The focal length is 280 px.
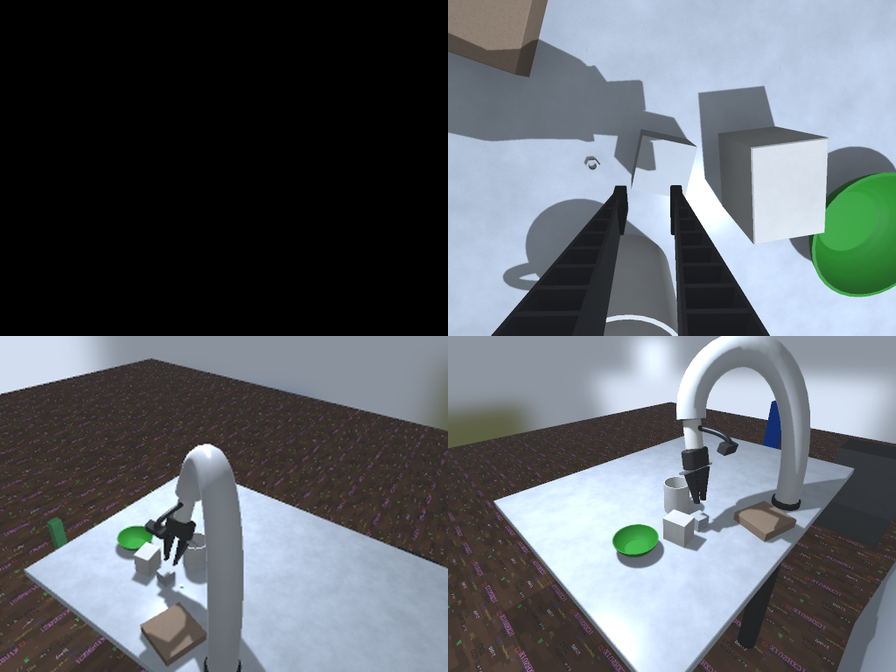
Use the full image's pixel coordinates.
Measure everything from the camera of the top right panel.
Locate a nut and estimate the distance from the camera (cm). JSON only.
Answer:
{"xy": [590, 169], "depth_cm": 22.9}

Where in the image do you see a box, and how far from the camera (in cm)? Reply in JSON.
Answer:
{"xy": [773, 181], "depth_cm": 18.0}

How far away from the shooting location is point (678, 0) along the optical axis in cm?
21.1

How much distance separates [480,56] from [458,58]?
4.0 centimetres

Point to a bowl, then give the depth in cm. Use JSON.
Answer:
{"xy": [861, 236], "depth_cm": 28.2}

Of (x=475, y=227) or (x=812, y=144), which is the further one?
(x=475, y=227)

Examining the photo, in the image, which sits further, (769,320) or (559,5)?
(769,320)

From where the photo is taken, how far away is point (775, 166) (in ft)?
0.58

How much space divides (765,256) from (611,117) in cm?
19.6

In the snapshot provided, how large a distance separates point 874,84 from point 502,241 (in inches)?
13.71

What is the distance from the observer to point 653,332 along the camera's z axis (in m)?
0.23

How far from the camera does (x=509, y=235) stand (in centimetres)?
23.7

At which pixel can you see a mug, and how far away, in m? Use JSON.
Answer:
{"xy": [641, 292], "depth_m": 0.179}

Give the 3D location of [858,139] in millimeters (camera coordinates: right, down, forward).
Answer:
(171, -26, 260)

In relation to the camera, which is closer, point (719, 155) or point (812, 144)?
point (812, 144)

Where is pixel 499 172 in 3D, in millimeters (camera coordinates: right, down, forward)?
(-137, 3, 224)

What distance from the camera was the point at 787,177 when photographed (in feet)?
0.59

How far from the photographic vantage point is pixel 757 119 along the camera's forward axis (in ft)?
0.79

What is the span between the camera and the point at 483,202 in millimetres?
228

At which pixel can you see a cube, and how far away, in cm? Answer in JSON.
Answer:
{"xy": [662, 163], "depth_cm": 19.9}

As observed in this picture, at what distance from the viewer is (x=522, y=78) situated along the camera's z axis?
0.21 metres

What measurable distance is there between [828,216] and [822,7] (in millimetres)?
183
